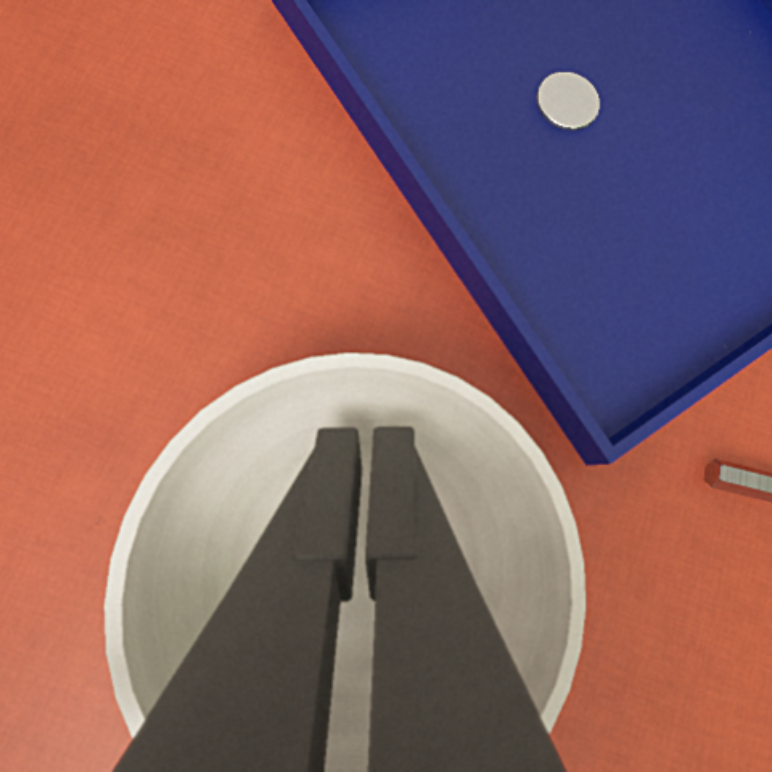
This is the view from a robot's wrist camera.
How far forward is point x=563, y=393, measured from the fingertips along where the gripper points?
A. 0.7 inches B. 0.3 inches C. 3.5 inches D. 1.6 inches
A. 0.7 inches
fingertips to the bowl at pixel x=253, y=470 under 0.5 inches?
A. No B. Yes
A. No
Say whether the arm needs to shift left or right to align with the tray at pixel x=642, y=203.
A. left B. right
B. right
